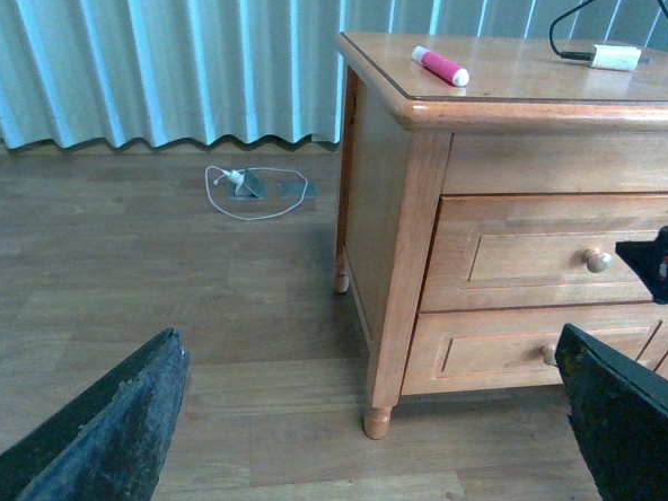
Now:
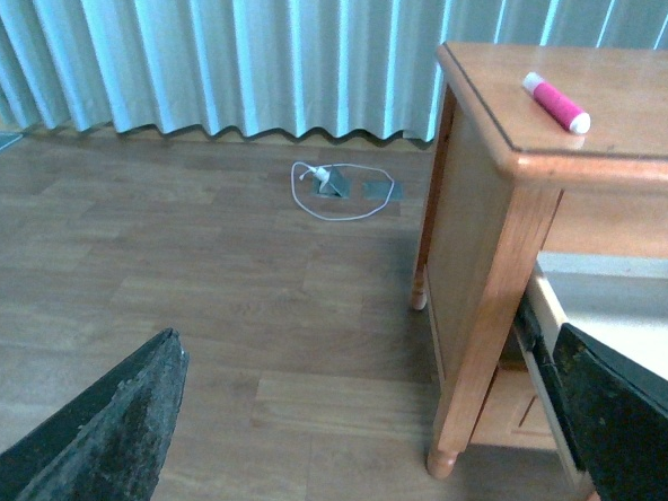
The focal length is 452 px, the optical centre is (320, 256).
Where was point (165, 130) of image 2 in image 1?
[64, 144]
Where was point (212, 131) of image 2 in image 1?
[117, 143]
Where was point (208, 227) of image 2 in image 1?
[121, 236]
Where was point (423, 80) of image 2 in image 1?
[326, 83]
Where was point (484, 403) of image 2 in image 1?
[409, 352]
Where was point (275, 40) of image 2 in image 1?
[177, 47]
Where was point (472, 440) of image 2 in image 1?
[402, 392]
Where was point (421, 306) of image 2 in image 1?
[344, 288]
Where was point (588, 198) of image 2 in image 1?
[474, 140]
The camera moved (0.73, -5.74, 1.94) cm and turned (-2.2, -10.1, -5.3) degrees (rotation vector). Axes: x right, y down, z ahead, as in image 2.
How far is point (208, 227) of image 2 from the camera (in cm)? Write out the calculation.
Match in image 1: (121, 236)
Lens distortion: small
Without the rotation = (121, 236) rotated by (2.2, 10.1, 5.3) degrees = (213, 206)
Disparity in y = 206 - 227 = -21 px
Pixels from centre = 206 - 256 = -50 px
Depth = (focal length · move down - pixels from centre · move ahead) / disparity = (452 · (-5.74) - (-50) · 1.94) / (-21) = (-2594.48 - (-97)) / (-21) = -2497.48 / (-21) = 118.9 cm
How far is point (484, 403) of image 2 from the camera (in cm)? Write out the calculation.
Match in image 1: (409, 352)
Lens distortion: small
Without the rotation = (409, 352) rotated by (2.2, 10.1, 5.3) degrees = (485, 350)
Disparity in y = 350 - 403 = -53 px
Pixels from centre = 350 - 256 = 94 px
Depth = (focal length · move down - pixels from centre · move ahead) / disparity = (452 · (-5.74) - 94 · 1.94) / (-53) = (-2594.48 - 182.36) / (-53) = -2776.84 / (-53) = 52.4 cm
